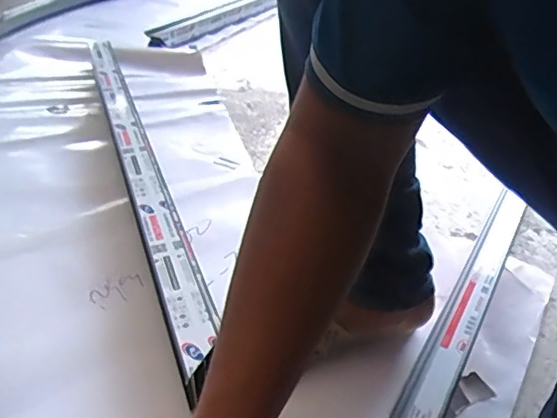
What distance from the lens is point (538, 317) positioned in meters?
0.742

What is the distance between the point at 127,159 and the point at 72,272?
0.809 feet

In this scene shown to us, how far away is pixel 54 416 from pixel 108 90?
0.779 metres

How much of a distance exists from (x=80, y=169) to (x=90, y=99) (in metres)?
0.290

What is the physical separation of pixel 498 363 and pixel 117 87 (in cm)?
96.6

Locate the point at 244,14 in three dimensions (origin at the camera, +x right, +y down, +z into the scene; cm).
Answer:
(-12.6, -71.9, 205.9)

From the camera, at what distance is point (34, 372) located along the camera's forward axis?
0.666 metres

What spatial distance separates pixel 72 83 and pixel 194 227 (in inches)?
29.78

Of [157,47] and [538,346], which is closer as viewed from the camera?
[538,346]

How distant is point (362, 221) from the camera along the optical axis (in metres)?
0.389

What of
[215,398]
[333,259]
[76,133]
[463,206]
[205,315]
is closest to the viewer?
[215,398]

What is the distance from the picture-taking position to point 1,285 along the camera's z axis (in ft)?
2.561

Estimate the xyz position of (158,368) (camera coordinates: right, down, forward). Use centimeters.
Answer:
(-15.0, 19.9, 69.4)

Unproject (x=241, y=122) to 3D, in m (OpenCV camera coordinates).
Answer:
(-0.083, -0.199, 1.274)

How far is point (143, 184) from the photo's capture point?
0.906 meters

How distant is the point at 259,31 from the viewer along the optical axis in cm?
191.1

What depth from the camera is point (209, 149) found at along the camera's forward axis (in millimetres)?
1164

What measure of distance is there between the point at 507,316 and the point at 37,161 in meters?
0.908

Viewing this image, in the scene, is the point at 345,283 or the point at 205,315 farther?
the point at 205,315

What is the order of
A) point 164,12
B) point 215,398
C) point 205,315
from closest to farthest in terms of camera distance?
point 215,398 < point 205,315 < point 164,12

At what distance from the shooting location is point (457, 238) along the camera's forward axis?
91.4cm

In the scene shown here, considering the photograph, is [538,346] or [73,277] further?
[73,277]

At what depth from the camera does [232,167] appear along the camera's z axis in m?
1.094
